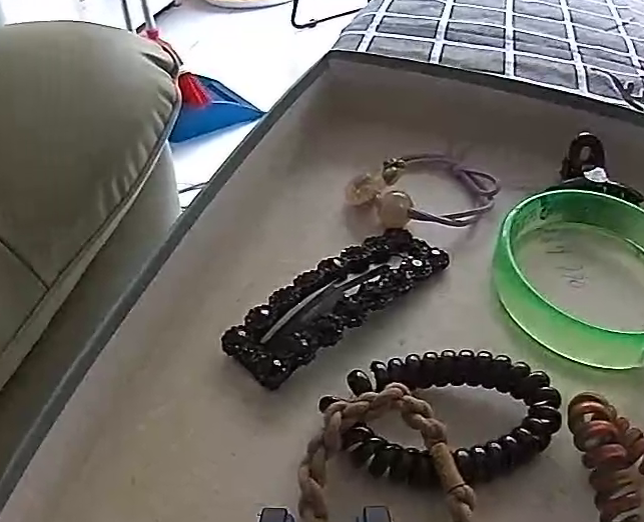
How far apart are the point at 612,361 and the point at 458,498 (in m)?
0.074

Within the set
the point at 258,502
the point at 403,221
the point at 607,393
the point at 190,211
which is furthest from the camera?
the point at 403,221

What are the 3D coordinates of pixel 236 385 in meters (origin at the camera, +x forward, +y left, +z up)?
(0.181, 0.025, -0.037)

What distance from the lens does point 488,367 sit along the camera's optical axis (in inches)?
6.63

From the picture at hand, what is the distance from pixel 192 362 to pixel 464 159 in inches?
5.70

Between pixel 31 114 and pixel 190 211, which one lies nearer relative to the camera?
pixel 190 211

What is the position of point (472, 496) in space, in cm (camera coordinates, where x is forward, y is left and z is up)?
(13.8, -3.7, -5.6)

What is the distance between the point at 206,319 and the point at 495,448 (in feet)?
0.327

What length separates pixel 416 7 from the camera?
0.407 m

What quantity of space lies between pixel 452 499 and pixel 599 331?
0.073 meters

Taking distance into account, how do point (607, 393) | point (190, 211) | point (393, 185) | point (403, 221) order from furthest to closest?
point (393, 185) > point (403, 221) > point (190, 211) > point (607, 393)

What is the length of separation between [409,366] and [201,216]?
0.083 meters

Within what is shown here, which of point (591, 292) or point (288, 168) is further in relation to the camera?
point (288, 168)

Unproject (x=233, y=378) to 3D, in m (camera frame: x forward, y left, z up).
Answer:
(0.183, 0.027, -0.035)

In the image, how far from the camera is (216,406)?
0.175 meters

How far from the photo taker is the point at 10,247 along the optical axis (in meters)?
0.401

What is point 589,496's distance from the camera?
5.88 inches

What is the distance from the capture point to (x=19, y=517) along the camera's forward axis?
0.428ft

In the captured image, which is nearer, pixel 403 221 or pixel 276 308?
pixel 276 308

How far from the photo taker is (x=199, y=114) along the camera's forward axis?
128.6 centimetres

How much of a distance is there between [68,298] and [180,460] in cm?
34.2

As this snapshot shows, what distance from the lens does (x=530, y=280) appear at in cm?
20.8

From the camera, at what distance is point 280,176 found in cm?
24.4
